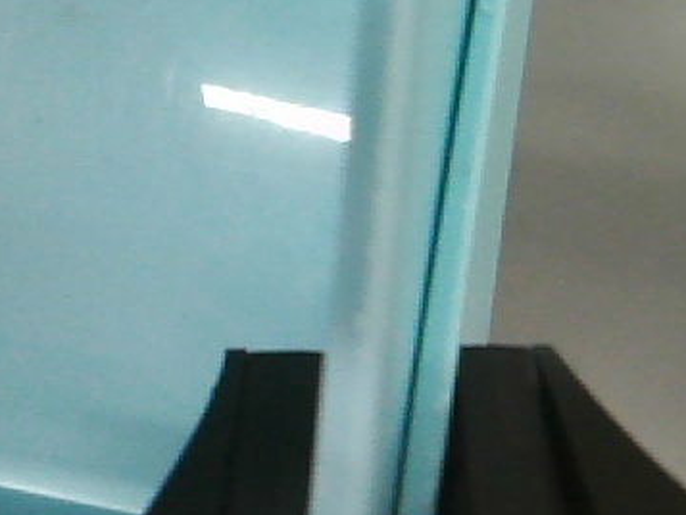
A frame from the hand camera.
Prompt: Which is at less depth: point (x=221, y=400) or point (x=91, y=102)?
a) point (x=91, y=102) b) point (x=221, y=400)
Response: b

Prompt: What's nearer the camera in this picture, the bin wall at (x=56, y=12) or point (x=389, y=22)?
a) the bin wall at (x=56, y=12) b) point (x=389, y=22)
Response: b

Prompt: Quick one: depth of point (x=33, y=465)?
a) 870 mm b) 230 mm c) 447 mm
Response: b

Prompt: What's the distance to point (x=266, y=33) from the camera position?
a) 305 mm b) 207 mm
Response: b

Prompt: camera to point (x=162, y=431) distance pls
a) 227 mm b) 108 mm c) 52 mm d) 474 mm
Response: a

